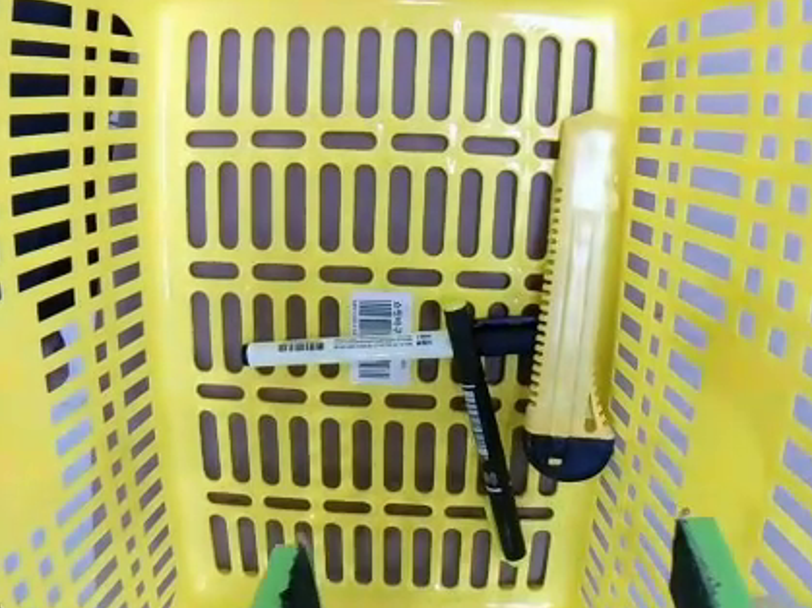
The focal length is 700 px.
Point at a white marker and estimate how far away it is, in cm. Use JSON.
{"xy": [429, 345], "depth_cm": 28.2}
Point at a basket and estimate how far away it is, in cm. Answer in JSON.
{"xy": [167, 117], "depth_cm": 25.7}
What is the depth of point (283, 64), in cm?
25.4
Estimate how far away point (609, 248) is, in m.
0.259
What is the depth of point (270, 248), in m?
0.275
